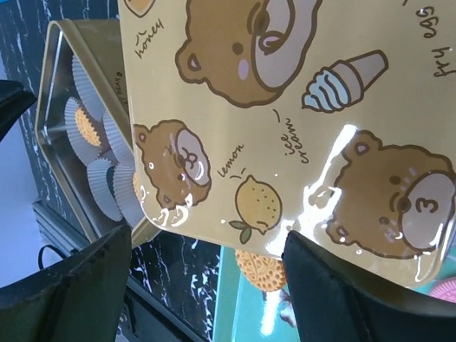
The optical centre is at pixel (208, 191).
**Find the displacement vector from the gripper fingertips to the lid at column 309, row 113, in centimetres, with components along the camera axes, x right, y up, z forward.**
[5.1, 5.7, 1.4]

